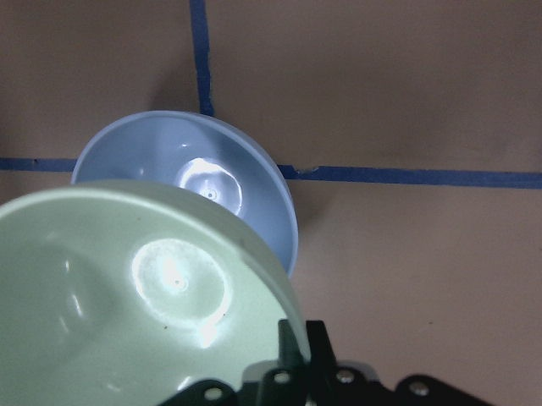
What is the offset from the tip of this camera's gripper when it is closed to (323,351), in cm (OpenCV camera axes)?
(0.5, -0.9, -2.8)

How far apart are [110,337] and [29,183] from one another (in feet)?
0.557

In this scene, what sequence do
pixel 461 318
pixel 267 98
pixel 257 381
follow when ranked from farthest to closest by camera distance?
1. pixel 461 318
2. pixel 267 98
3. pixel 257 381

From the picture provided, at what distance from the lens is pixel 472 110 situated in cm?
21.7

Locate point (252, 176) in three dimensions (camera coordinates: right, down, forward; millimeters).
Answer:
(-15, -15, 248)

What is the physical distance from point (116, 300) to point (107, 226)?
0.155 feet

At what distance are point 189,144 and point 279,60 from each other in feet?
0.245

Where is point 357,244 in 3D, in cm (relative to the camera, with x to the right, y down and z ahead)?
(5.5, 2.9, 26.4)

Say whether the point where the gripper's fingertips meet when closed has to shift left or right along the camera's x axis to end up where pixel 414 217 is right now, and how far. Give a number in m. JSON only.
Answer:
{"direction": "right", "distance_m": 0.077}

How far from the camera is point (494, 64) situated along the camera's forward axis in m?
0.207

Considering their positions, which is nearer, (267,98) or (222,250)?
(222,250)

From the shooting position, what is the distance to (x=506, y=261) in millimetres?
248

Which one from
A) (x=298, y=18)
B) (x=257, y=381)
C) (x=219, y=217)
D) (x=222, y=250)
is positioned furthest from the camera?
(x=298, y=18)

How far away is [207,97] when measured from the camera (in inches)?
9.60

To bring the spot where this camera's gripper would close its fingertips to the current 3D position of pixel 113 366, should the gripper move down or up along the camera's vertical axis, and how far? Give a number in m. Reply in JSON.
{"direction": "down", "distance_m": 0.021}

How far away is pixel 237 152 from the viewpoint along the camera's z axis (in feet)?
0.793

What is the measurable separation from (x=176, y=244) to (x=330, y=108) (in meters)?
0.118

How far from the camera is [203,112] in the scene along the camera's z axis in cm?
24.8

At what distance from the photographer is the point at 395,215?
25.0 cm

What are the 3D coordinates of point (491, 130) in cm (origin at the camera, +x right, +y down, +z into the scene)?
(12.1, -3.9, 22.0)

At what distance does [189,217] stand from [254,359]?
0.287ft

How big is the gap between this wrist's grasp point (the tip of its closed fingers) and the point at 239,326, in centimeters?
4.7

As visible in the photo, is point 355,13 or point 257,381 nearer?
point 257,381

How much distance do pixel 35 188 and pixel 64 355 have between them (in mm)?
167

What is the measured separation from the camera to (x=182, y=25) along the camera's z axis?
9.04 inches

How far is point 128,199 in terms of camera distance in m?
0.134

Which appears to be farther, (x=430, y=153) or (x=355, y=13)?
(x=430, y=153)
